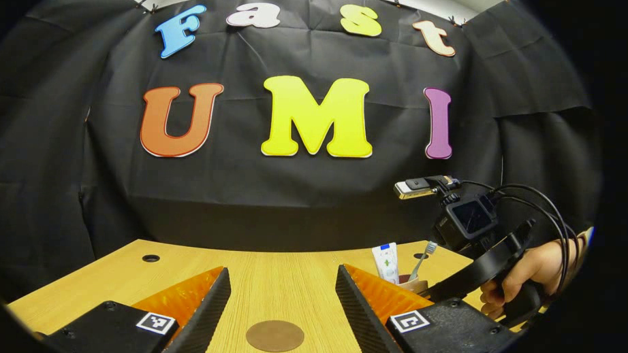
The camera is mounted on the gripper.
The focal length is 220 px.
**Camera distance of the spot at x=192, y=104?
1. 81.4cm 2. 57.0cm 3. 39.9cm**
2.

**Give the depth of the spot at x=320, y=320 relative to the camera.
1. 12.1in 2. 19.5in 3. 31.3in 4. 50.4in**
1.

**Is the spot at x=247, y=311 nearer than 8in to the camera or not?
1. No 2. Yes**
1.

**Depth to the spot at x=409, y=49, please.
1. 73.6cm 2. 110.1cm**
1.

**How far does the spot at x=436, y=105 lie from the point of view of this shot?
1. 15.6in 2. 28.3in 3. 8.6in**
2.

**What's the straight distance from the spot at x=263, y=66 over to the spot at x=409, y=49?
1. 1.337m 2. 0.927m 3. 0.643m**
3.

